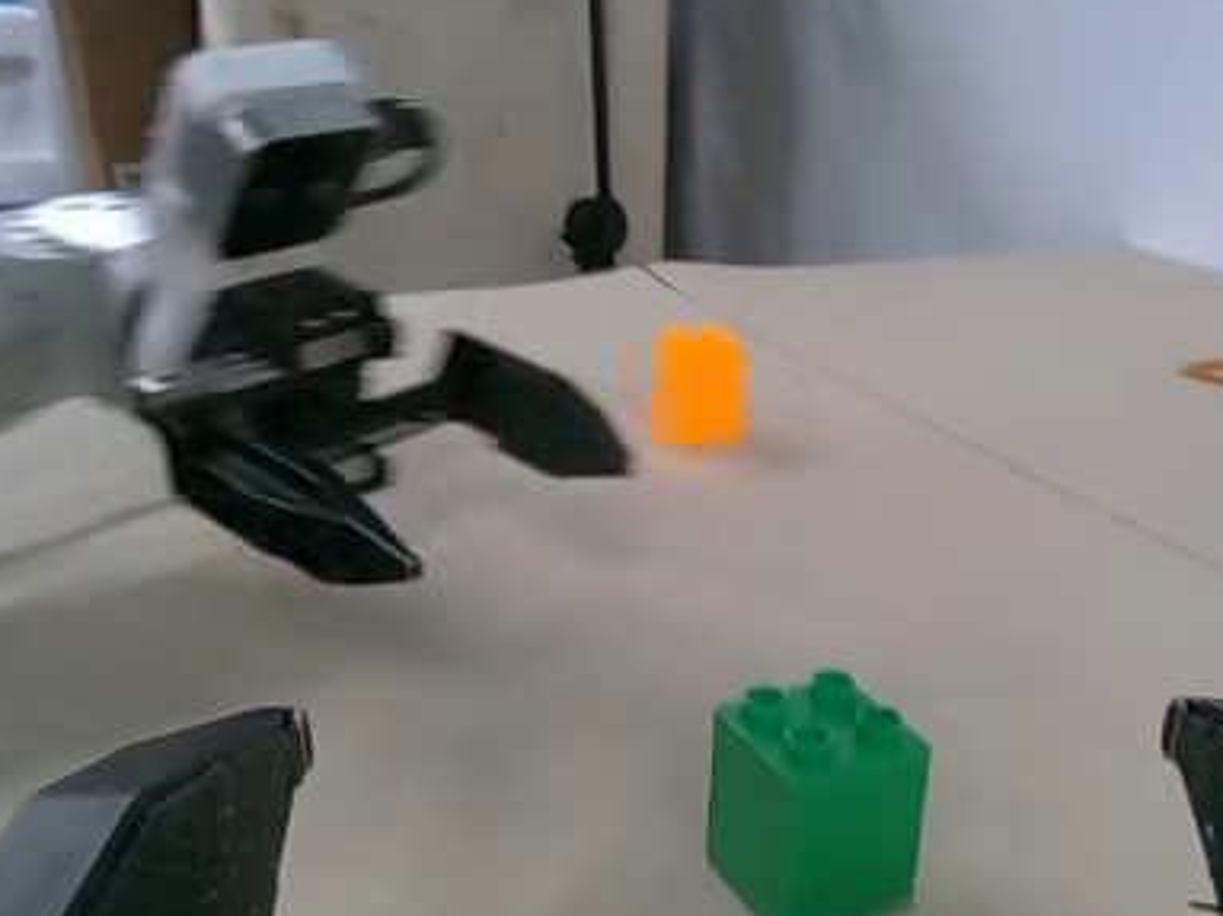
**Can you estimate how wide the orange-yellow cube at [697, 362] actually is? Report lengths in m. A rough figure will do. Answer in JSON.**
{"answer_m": 0.04}

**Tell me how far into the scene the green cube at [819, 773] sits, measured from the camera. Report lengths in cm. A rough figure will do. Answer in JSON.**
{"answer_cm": 23}

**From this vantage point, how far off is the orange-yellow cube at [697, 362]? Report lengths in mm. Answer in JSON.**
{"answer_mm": 491}

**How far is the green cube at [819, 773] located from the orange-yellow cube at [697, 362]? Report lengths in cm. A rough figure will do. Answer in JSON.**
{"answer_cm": 29}

